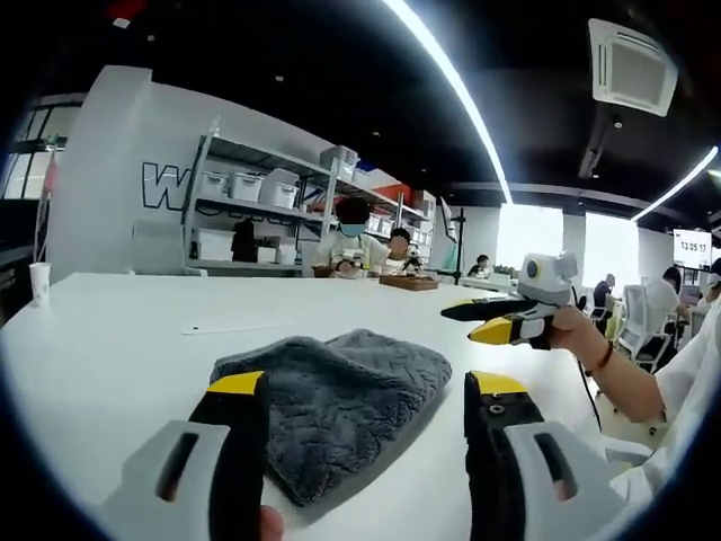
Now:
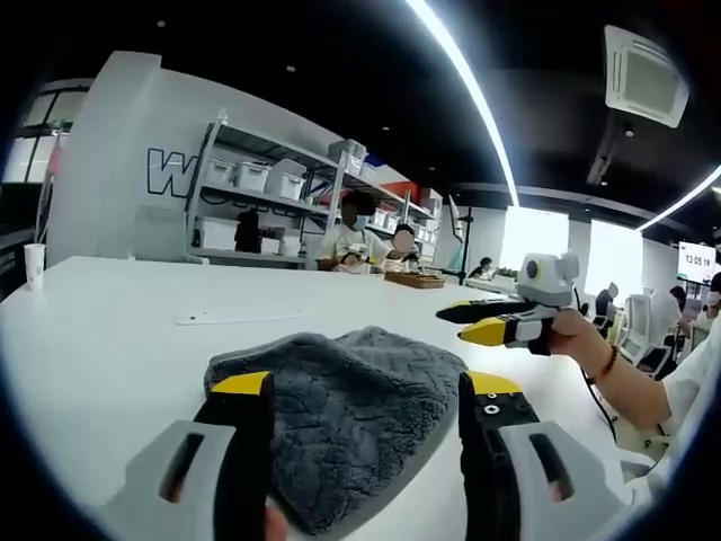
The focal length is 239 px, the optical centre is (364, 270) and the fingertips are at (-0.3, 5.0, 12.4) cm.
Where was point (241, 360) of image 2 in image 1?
[241, 362]
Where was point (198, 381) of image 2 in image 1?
[203, 383]
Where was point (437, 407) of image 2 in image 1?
[413, 398]
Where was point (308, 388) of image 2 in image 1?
[298, 384]
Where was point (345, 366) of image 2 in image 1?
[331, 364]
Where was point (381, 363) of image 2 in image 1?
[366, 361]
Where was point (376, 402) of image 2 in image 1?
[358, 395]
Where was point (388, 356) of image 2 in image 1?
[372, 355]
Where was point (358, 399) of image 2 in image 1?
[343, 392]
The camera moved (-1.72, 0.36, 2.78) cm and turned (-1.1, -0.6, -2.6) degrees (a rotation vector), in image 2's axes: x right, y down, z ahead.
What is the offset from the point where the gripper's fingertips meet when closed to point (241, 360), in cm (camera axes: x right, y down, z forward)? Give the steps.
In image 1: (241, 362)
Lens distortion: too large to triangulate
Depth ≈ 16.2 cm
Right of the camera ≈ -9.8 cm
Down from the camera ≈ 7.2 cm
Offset = (right, down, depth) - fingertips = (-9.8, 7.2, 16.2) - (-0.3, 5.0, 12.4) = (-9.5, 2.2, 3.8) cm
Would the fingertips close on that exact spot? no
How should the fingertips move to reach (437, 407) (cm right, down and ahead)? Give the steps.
In image 1: (413, 398)
Lens distortion: too large to triangulate
Depth ≈ 15.8 cm
Right of the camera ≈ 5.7 cm
Down from the camera ≈ 10.7 cm
Offset = (right, down, depth) - fingertips = (5.7, 10.7, 15.8) - (-0.3, 5.0, 12.4) = (6.0, 5.7, 3.4) cm
Would the fingertips close on that exact spot? no
